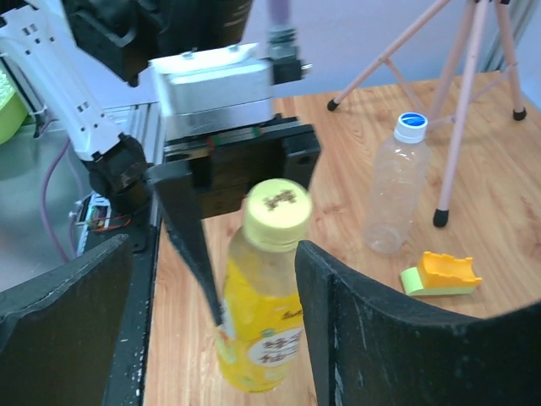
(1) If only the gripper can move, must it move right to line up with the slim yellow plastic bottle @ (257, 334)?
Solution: yes
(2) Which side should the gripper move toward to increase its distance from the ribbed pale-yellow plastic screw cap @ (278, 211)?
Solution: left
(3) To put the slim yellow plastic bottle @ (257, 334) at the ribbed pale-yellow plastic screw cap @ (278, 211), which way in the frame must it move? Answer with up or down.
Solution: up
